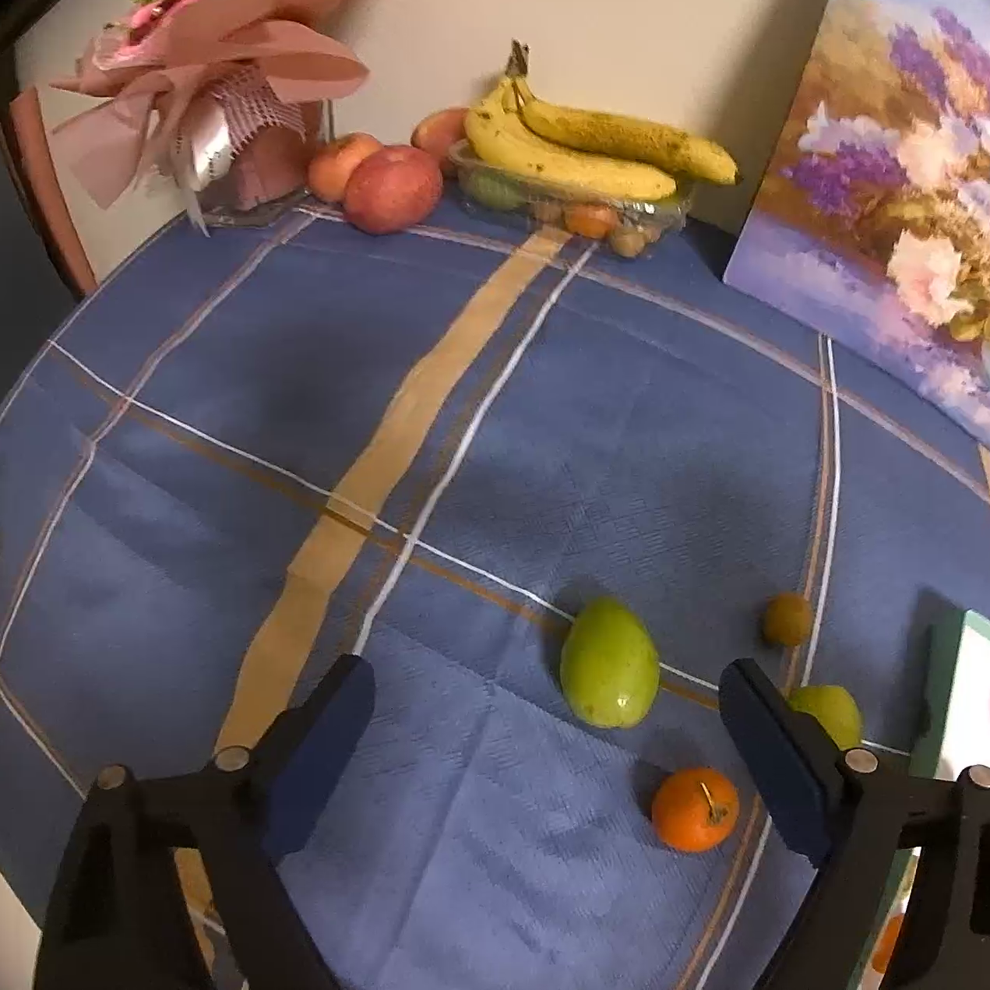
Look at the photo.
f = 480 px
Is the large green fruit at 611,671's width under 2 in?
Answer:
yes
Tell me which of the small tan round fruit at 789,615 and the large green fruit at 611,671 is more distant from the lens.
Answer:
small tan round fruit
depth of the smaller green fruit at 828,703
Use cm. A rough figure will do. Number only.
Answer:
17
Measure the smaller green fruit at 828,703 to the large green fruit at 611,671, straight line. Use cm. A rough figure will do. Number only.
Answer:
10
